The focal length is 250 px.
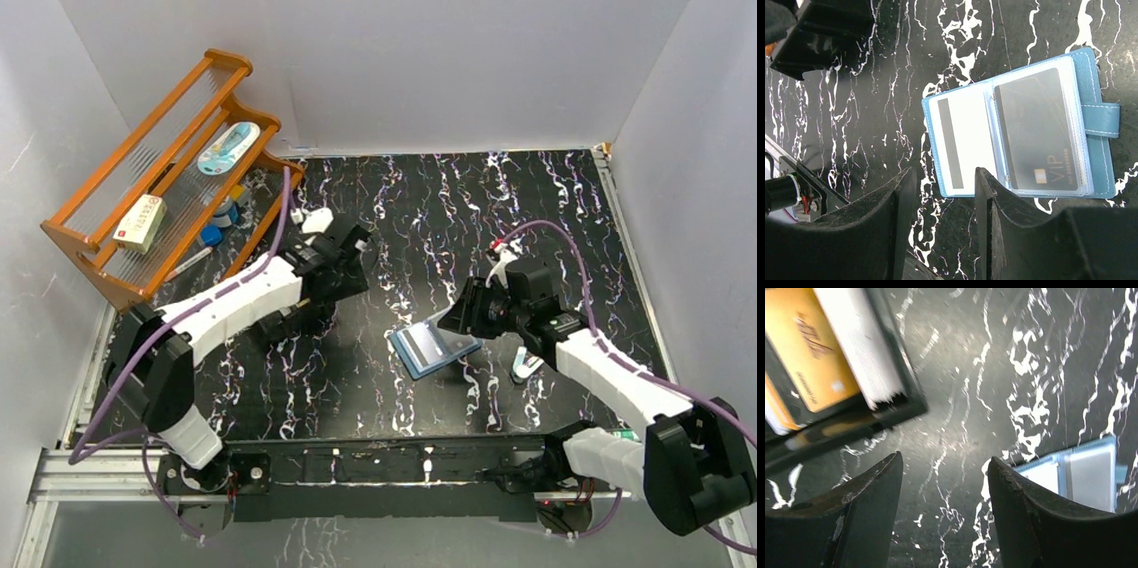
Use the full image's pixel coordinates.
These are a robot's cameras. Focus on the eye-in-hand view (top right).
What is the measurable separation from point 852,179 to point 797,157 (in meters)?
0.201

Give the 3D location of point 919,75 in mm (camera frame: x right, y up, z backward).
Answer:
(-34, 69, -273)

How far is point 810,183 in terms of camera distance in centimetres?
48.5

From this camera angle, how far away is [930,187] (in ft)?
0.936

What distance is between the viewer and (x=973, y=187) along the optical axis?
0.758 feet

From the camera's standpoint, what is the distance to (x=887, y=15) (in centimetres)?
29.2

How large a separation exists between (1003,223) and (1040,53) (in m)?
0.163

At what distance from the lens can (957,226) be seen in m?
0.268

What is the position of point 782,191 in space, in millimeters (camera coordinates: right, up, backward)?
(-315, -95, -474)

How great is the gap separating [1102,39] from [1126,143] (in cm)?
7.1

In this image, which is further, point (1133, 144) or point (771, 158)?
point (771, 158)

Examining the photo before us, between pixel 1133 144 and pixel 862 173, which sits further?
pixel 862 173

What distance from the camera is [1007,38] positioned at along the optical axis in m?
0.206

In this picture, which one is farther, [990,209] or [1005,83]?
[1005,83]

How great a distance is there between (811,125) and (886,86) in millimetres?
225

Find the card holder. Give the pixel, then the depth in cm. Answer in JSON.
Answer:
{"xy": [1024, 132], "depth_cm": 19.1}

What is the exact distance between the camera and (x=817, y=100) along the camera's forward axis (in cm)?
42.8

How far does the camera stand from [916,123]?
285mm
